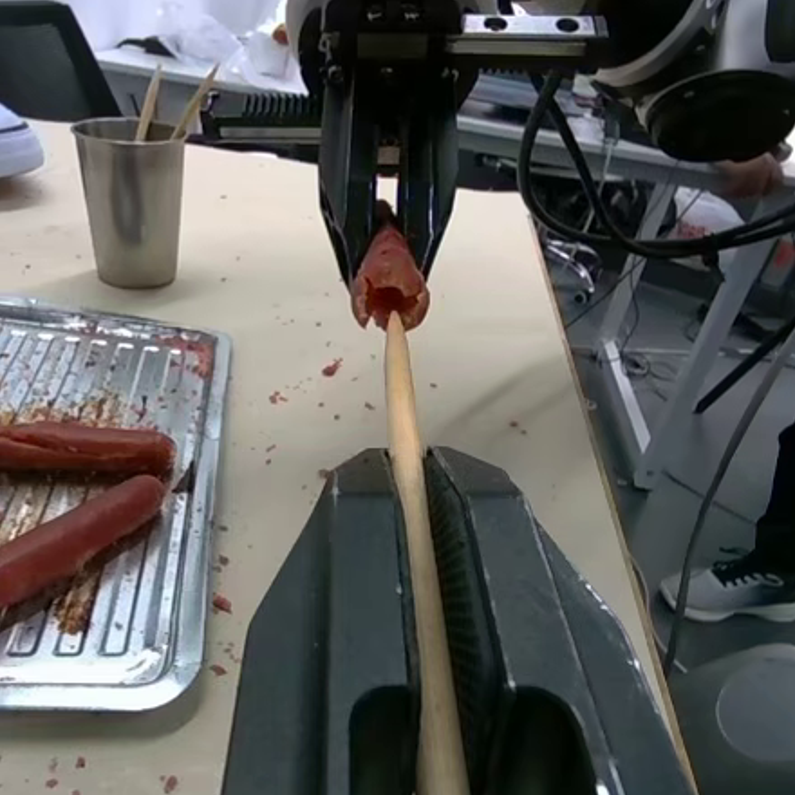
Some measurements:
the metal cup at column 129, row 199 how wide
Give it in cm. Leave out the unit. 5.3
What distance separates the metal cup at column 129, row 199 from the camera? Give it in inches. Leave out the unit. 16.0
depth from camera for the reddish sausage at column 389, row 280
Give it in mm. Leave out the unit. 150
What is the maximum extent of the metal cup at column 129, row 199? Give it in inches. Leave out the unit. 4.1
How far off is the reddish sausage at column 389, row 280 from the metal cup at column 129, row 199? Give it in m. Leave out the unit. 0.308
